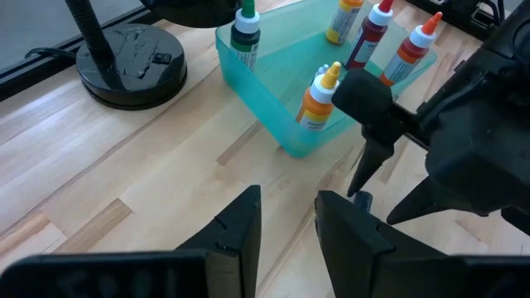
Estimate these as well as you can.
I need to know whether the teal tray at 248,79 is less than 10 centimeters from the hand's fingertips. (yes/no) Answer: No
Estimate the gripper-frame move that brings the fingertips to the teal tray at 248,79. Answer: 3.3 centimeters left / 2.9 centimeters up / 22.1 centimeters forward
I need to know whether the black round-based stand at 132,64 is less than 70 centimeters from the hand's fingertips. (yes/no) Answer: Yes
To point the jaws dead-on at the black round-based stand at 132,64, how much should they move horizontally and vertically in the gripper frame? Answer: 17.4 centimeters left / 4.5 centimeters up
